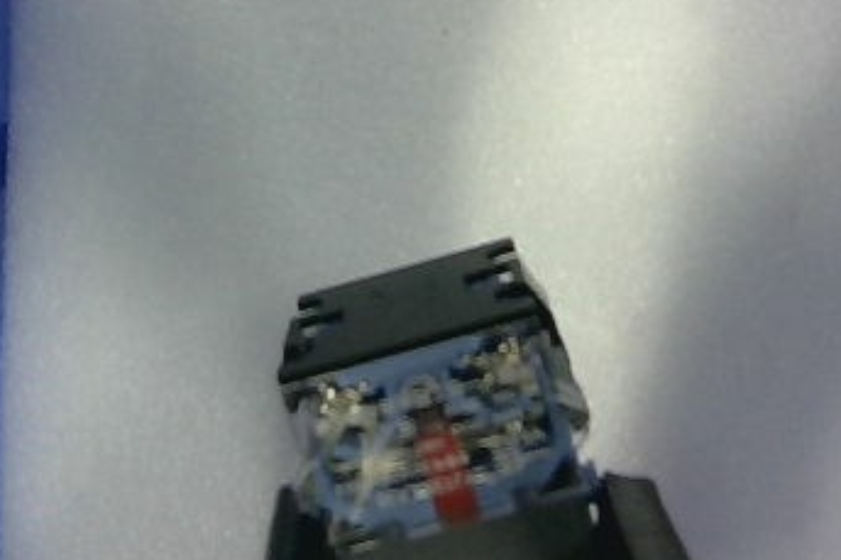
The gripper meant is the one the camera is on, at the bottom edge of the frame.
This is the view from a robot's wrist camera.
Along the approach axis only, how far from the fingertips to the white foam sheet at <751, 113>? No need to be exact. It's 3 centimeters.
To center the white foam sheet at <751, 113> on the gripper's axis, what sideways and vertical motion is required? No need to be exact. Shift 5 centimeters right and 6 centimeters up.
